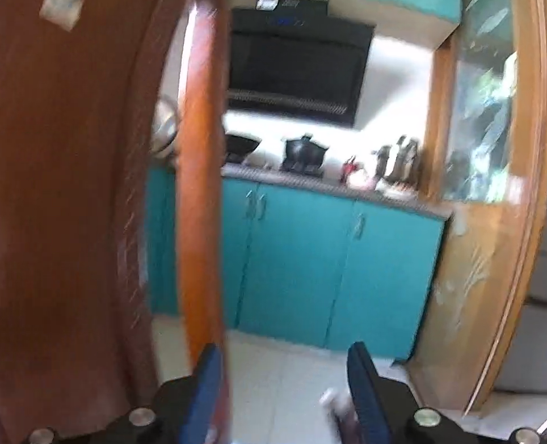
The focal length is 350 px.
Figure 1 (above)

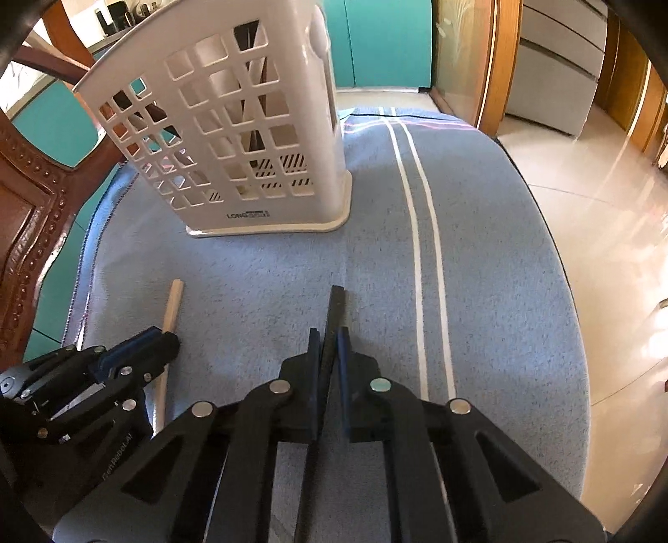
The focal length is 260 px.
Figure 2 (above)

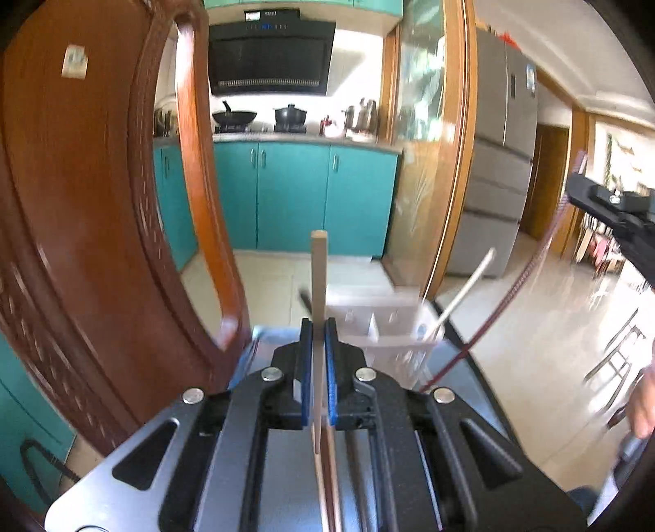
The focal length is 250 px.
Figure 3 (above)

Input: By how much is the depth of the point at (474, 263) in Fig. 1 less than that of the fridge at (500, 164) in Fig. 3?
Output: 0.16 m
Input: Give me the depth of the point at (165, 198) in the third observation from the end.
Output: 1.45 m
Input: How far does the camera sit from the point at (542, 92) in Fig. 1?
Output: 0.72 m
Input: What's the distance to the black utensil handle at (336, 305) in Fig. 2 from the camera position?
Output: 0.13 m
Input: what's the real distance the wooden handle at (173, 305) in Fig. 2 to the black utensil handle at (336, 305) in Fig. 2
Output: 0.11 m
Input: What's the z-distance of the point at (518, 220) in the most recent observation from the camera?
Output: 1.42 m
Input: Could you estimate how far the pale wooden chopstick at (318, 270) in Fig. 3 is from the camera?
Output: 0.10 m
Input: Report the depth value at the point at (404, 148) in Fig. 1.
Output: 1.65 m
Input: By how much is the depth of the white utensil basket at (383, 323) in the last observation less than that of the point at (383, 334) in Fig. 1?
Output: 1.13 m
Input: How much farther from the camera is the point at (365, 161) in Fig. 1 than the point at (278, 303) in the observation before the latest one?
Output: 1.69 m
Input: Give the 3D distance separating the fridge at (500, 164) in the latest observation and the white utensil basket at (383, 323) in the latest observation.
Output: 1.63 m
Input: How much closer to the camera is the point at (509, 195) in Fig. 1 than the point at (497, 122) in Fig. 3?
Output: 0.20 m
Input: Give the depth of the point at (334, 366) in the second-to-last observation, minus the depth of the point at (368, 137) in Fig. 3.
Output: -1.47 m
